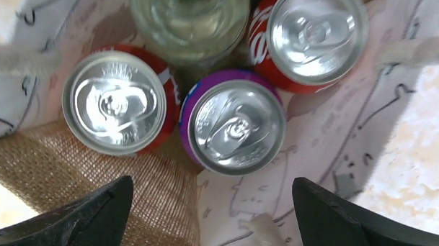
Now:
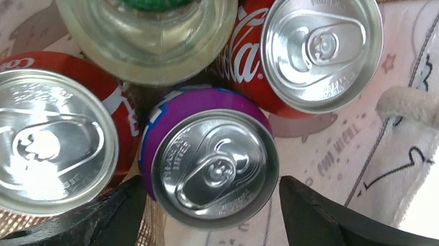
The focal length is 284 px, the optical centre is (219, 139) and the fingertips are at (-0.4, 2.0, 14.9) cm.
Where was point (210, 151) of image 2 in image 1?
[231, 114]
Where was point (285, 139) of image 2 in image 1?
[299, 116]
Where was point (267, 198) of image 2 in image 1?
[276, 152]
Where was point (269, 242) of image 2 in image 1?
[283, 196]
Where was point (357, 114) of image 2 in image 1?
[358, 79]
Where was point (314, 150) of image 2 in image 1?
[320, 116]
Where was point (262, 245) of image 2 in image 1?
[277, 198]
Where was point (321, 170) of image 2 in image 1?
[324, 129]
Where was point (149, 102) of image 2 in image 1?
[189, 84]
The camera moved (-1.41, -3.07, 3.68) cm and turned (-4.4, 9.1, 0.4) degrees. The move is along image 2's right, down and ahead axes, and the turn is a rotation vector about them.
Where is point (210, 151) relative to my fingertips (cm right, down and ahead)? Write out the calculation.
Same point in image 1: (231, 114)
Lens distortion: small
With the camera's turn undone = (231, 114) rotated by (4.4, -9.1, -0.4) degrees = (185, 92)
Disparity in y = 92 - 151 = -59 px
Pixels from centre = 92 - 139 = -47 px
Depth = (focal length × move down - pixels from centre × move ahead) / disparity = (284 × (-3.07) - (-47) × 3.68) / (-59) = (-871.88 - (-172.96)) / (-59) = -698.92 / (-59) = 11.8 cm
Right of the camera = (x - centre x) × depth / focal length = (210 - 219) × 11.8 / 284 = -0.4 cm
Down from the camera = (y - centre y) × depth / focal length = (151 - 139) × 11.8 / 284 = 0.5 cm
Offset = (right, down, depth) - fingertips = (-0.4, 0.5, 11.8) - (-0.4, 2.0, 14.9) = (0.0, -1.5, -3.1) cm
Between the fingers? no
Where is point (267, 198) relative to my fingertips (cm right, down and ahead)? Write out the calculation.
Same point in image 1: (276, 152)
Lens distortion: small
With the camera's turn undone = (276, 152) rotated by (4.4, -9.1, -0.4) degrees = (230, 130)
Disparity in y = 130 - 198 = -68 px
Pixels from centre = 130 - 139 = -9 px
Depth = (focal length × move down - pixels from centre × move ahead) / disparity = (284 × (-3.07) - (-9) × 3.68) / (-68) = (-871.88 - (-33.12)) / (-68) = -838.76 / (-68) = 12.3 cm
Right of the camera = (x - centre x) × depth / focal length = (267 - 219) × 12.3 / 284 = 2.1 cm
Down from the camera = (y - centre y) × depth / focal length = (198 - 139) × 12.3 / 284 = 2.6 cm
Offset = (right, down, depth) - fingertips = (2.1, 2.6, 12.3) - (-0.4, 2.0, 14.9) = (2.5, 0.6, -2.6) cm
Between the fingers? maybe
